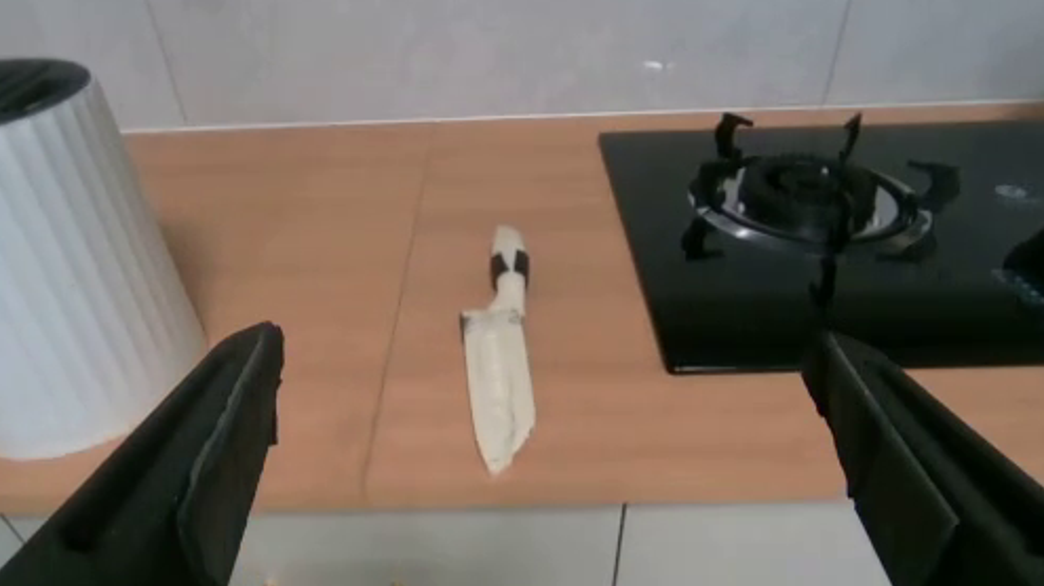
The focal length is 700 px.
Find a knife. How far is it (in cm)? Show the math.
Pixel: (492, 325)
Edges: (465, 351), (526, 348)
Apparent span = √((526 - 465)² + (351 - 348)²) = 61 px
True span ≈ 4.2 cm
Depth = focal length × true span / apparent span = 700 × 4.2 / 61 = 48.2 cm
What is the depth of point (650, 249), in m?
0.601
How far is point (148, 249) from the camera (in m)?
0.425
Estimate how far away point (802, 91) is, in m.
0.865
